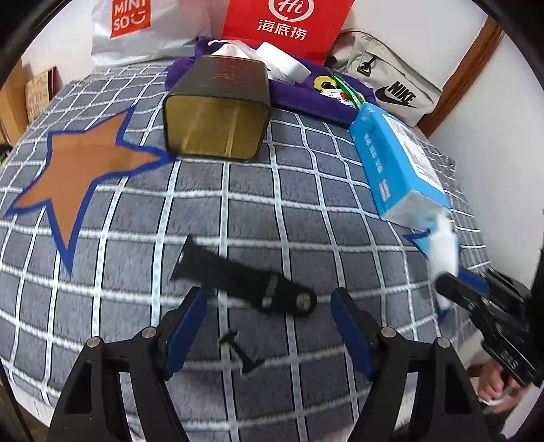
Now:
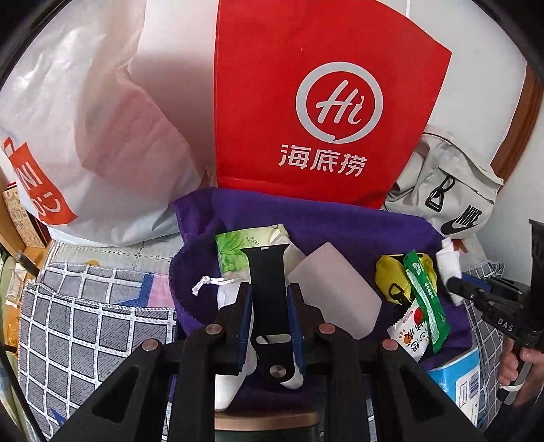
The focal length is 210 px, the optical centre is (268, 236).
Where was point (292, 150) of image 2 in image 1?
[265, 22]
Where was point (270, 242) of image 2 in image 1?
[247, 54]
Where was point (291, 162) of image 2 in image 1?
[263, 28]
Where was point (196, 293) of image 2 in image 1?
[209, 44]
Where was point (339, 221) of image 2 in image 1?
hidden
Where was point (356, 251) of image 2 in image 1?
hidden
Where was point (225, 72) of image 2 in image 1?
out of view
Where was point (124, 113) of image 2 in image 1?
out of view
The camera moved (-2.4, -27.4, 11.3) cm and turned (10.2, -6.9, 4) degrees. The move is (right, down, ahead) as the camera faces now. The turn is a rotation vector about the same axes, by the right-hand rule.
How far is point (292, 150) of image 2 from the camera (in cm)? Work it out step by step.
In image 1: (265, 22)
Lens distortion: too large to triangulate
Depth ≈ 19.4 cm
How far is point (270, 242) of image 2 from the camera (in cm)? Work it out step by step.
In image 1: (247, 54)
Lens distortion: too large to triangulate
Depth ≈ 20.7 cm
